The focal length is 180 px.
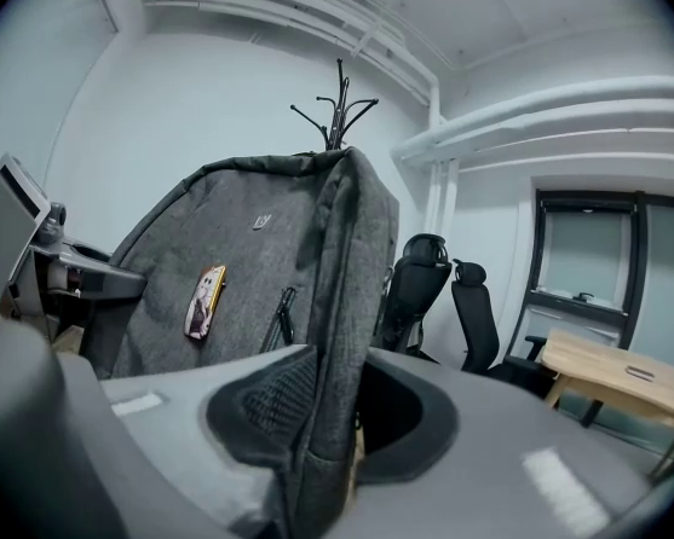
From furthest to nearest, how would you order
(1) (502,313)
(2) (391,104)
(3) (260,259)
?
(2) (391,104) > (1) (502,313) > (3) (260,259)

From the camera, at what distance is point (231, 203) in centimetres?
18.2

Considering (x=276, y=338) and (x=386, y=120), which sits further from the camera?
(x=386, y=120)

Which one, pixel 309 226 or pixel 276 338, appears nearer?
pixel 276 338

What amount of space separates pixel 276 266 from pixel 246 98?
5.408ft

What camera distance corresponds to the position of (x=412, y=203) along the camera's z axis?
187.6 cm

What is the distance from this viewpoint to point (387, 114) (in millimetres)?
1516

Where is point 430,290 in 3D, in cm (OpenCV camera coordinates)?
(56.8, 13.5, 104.9)

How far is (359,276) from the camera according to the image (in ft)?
0.342

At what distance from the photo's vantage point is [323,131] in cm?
62.8

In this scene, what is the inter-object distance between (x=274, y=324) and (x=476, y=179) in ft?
6.653

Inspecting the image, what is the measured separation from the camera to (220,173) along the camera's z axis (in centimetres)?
20.0

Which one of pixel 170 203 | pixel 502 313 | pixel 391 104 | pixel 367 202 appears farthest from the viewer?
pixel 391 104

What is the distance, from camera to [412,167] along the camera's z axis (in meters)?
1.779

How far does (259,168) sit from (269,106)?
146.3 centimetres

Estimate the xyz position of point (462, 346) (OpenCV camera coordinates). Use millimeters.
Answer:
(1123, 708, 1405)

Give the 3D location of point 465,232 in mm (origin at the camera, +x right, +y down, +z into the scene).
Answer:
(1190, -326, 1469)

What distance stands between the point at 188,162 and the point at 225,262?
1.404 m

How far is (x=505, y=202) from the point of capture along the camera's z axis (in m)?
1.136

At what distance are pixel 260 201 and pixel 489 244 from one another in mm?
1751

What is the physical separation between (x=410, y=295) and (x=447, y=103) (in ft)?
6.816

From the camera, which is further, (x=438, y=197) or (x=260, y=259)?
(x=438, y=197)

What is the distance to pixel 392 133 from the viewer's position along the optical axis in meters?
1.589
